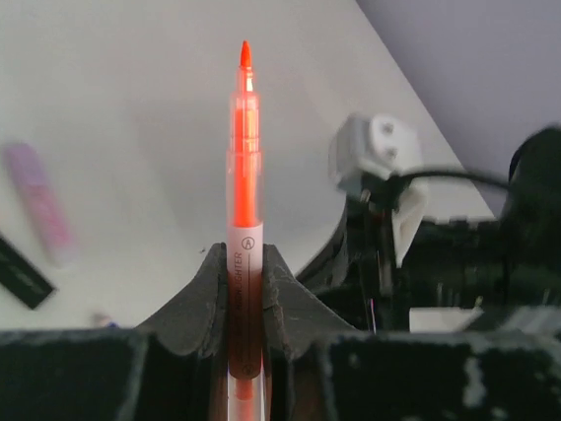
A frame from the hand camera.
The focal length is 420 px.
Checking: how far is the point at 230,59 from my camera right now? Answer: 57.3 centimetres
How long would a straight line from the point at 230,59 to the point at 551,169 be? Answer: 45.9 centimetres
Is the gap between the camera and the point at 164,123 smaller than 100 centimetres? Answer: Yep
